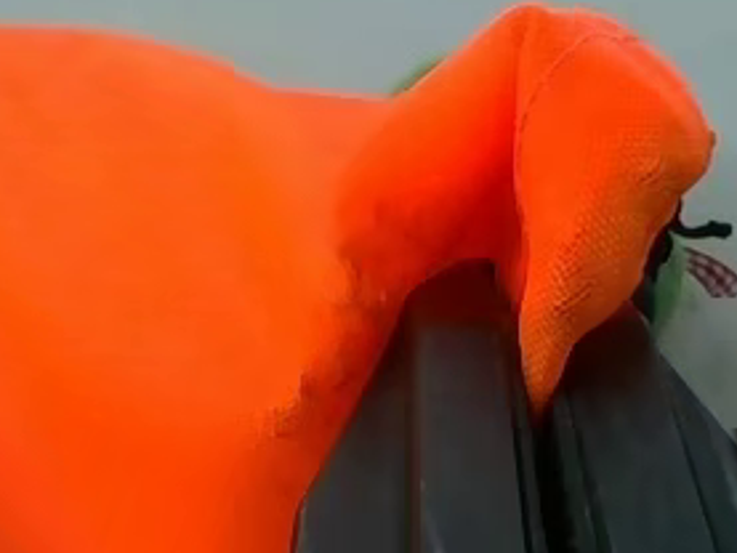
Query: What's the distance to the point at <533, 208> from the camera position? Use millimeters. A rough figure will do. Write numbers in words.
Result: Seventy-seven millimetres.
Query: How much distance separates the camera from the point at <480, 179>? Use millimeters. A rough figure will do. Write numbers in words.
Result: Eighty-three millimetres.
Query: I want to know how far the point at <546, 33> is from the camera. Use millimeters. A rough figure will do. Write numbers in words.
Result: Eighty-two millimetres.
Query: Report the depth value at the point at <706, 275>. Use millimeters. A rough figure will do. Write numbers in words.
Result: Two hundred twenty-one millimetres.
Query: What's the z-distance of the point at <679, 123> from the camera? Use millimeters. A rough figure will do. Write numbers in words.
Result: Seventy-three millimetres.
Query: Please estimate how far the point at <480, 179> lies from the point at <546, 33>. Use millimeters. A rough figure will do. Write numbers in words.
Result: Thirteen millimetres.
